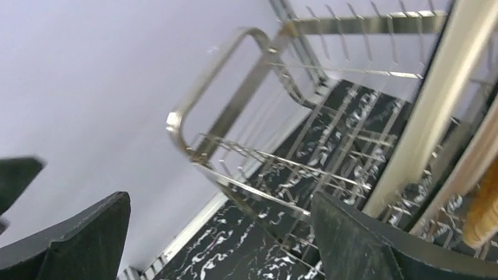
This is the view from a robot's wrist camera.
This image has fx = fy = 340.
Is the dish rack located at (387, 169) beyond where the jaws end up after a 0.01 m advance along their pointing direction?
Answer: yes
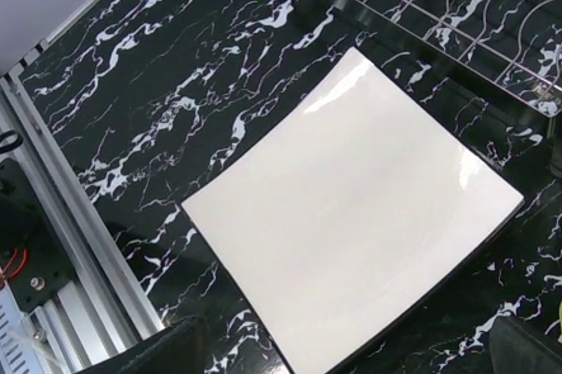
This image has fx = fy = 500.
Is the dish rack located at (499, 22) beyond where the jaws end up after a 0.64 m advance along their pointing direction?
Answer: no
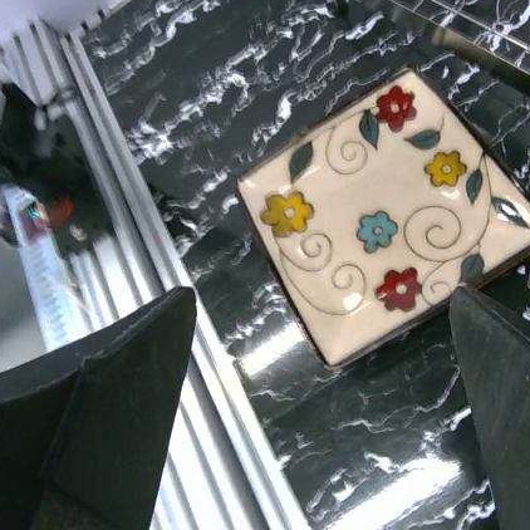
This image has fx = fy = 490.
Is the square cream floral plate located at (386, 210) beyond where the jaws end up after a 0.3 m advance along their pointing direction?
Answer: no
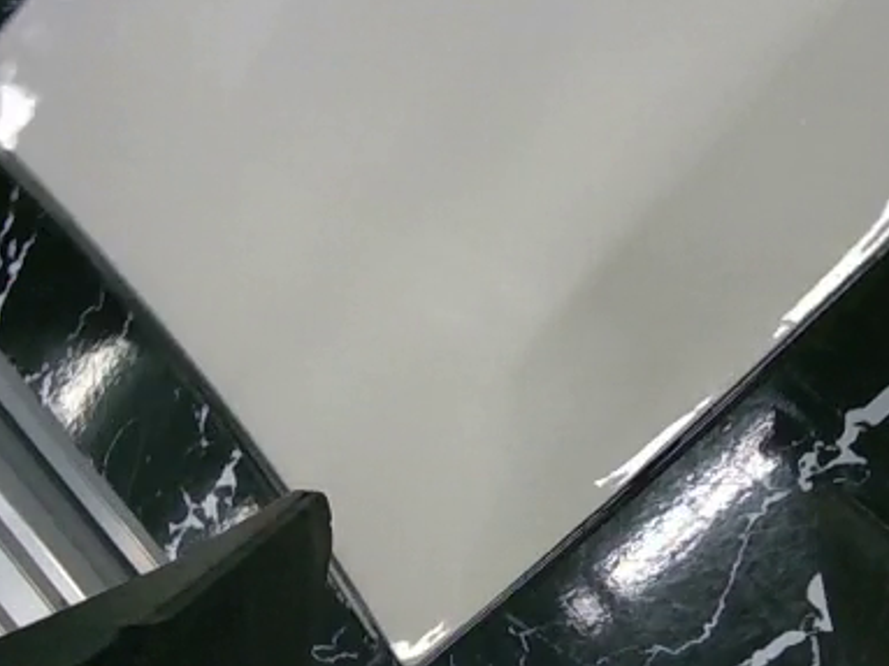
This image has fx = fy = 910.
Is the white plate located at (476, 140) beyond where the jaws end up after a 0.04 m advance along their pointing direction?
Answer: yes
